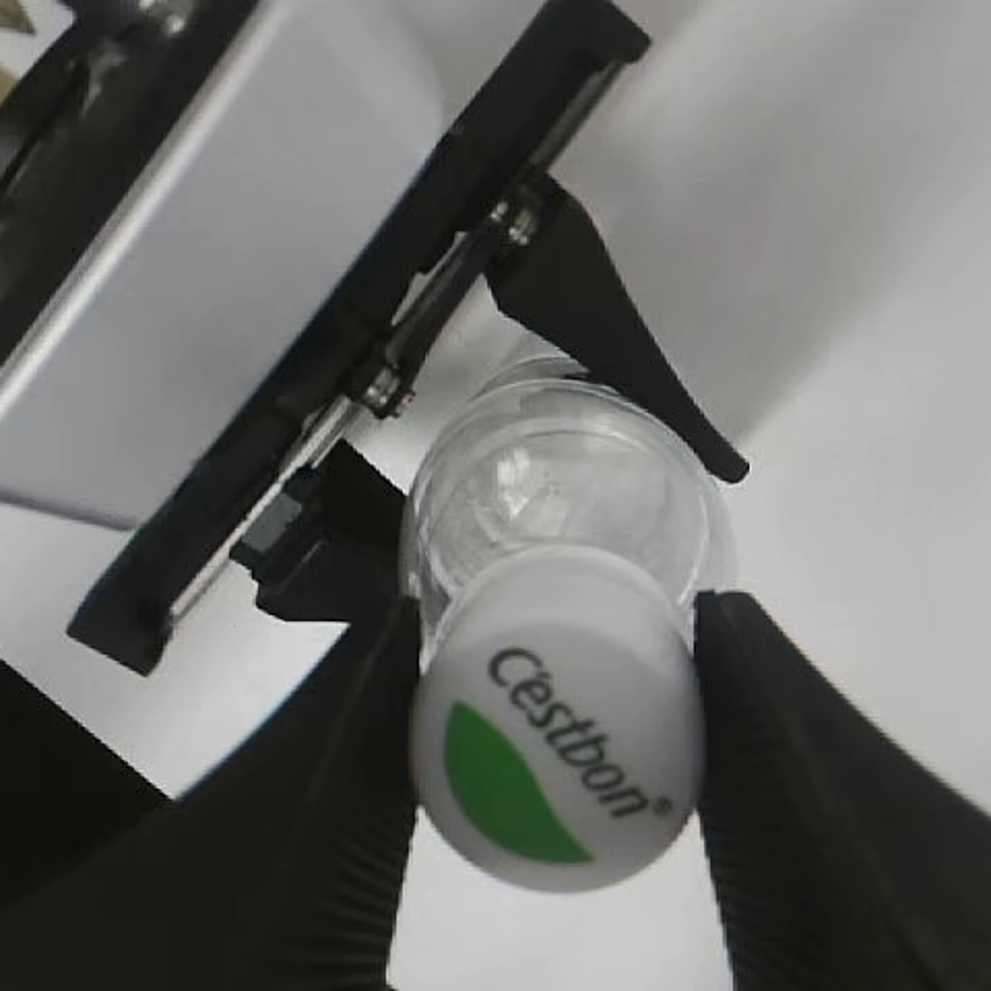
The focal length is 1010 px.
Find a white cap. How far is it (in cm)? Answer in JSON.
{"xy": [558, 713], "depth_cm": 9.6}
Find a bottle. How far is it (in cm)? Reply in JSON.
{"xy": [562, 587], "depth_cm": 10.3}
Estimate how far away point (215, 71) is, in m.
0.091
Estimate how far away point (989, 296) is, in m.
0.246
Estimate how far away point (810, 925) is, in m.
0.074
